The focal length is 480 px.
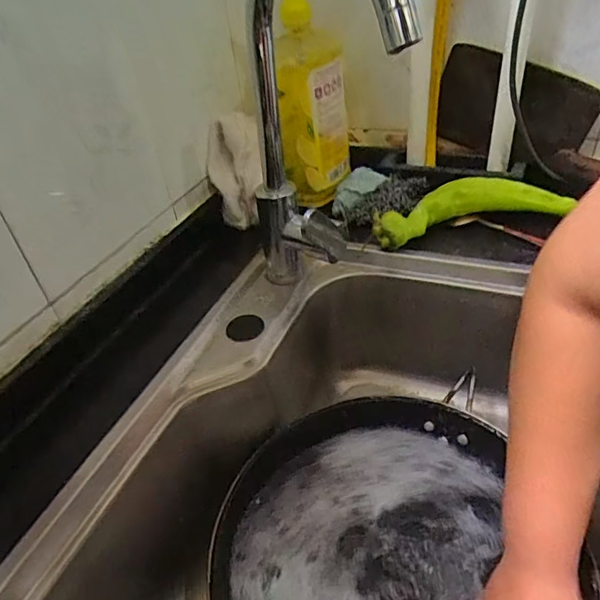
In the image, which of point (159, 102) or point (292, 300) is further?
point (159, 102)

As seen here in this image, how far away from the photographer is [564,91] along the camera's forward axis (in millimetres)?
580

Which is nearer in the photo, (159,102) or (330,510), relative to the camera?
(330,510)

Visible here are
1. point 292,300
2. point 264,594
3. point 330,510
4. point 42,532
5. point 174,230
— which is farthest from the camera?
point 174,230

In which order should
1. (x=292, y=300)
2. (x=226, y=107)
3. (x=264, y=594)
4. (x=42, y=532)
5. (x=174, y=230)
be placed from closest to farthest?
(x=42, y=532), (x=264, y=594), (x=292, y=300), (x=174, y=230), (x=226, y=107)

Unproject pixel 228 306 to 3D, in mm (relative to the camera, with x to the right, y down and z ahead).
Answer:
(-78, 7, 527)

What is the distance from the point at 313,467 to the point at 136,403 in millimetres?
201

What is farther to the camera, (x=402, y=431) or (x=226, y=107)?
(x=226, y=107)

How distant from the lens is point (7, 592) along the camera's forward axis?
32.4cm

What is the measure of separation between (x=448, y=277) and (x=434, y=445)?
0.615 feet

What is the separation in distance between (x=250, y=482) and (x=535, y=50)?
22.53 inches

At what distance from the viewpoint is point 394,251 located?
1.906ft

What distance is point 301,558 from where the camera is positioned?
452 mm

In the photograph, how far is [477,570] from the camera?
17.96 inches

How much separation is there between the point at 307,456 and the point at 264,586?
0.132 meters

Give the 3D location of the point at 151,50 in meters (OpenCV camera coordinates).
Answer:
(-0.185, -0.310, 0.602)

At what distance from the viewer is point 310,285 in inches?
22.21

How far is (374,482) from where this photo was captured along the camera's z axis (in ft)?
1.676

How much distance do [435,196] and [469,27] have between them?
0.207 m

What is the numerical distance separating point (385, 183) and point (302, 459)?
37.0 centimetres

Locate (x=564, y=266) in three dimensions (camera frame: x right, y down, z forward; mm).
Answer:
(182, -23, 332)

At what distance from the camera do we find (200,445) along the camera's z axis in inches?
19.12

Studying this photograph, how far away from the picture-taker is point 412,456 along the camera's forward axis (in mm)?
524
